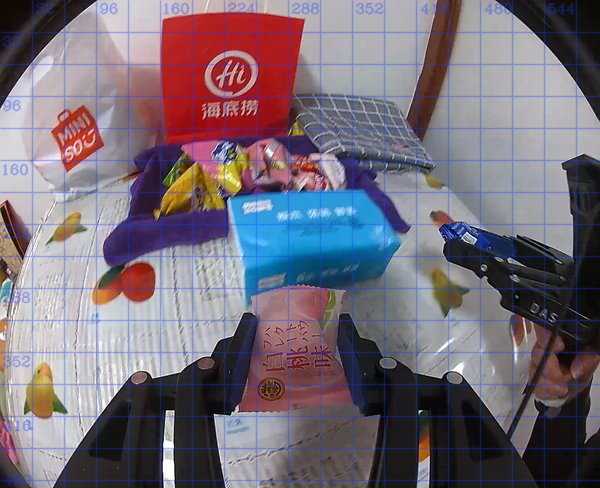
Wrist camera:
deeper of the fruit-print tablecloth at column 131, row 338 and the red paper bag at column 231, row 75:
the red paper bag
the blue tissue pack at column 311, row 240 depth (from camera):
18.6 cm
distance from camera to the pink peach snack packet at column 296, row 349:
9.9 cm
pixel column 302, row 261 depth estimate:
18.1 cm
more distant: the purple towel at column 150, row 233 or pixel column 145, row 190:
pixel column 145, row 190
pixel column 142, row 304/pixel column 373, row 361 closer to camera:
pixel column 373, row 361
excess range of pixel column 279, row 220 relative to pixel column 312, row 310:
8.2 cm
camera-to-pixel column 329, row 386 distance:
9.2 cm
